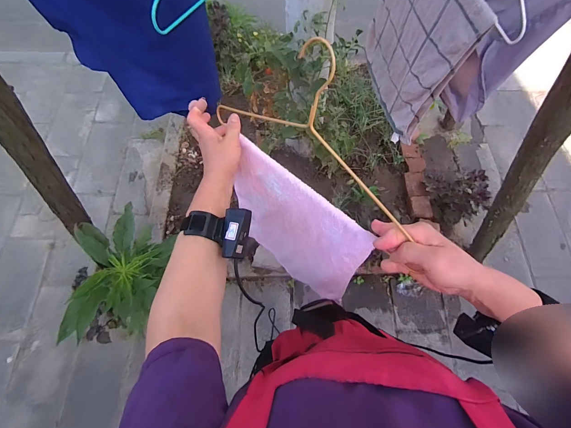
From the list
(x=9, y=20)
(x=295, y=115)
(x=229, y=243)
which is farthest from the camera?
(x=9, y=20)

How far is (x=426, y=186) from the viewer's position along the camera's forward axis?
1452mm

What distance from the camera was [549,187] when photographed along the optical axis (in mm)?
1537

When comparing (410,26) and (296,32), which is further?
(296,32)

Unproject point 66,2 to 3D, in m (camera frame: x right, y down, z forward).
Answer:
(-0.348, -0.337, 0.456)

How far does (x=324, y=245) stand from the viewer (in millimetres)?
460

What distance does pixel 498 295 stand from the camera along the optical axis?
0.31 metres

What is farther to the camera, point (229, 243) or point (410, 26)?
point (410, 26)

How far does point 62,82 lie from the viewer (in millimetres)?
1806

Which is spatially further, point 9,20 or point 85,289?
point 9,20

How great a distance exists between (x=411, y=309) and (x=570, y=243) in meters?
0.94

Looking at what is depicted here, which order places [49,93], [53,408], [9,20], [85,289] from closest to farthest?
[85,289] < [53,408] < [9,20] < [49,93]

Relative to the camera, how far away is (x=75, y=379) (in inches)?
48.99

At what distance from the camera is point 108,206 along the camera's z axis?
153.6cm

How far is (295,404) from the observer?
260mm

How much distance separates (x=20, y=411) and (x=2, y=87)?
1.27 metres

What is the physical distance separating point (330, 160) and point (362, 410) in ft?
4.02

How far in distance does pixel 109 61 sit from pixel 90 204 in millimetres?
1233

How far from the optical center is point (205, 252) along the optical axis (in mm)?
394

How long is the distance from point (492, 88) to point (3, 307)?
195.8 cm

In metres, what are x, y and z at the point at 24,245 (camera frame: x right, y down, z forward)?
(-1.211, 0.144, 1.372)

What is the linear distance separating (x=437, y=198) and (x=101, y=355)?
1.74m

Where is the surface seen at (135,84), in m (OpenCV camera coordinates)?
(-0.297, -0.258, 0.570)
